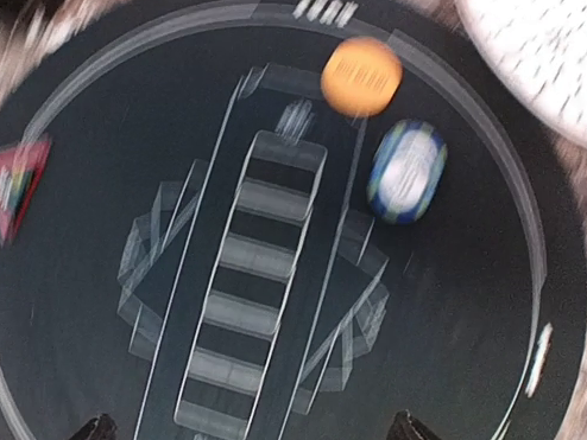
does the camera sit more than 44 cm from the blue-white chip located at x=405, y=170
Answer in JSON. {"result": false}
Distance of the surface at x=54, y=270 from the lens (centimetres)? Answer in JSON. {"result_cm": 23.1}
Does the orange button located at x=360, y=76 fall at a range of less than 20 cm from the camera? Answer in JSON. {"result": false}
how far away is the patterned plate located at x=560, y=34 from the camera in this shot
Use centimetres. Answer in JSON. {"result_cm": 27.2}
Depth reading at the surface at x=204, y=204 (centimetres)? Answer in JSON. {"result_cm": 24.2}
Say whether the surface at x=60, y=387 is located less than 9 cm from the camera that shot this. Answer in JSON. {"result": false}
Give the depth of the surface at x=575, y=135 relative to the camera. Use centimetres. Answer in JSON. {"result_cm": 25.2}
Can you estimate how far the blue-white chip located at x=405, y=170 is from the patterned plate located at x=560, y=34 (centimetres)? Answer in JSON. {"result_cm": 21.0}
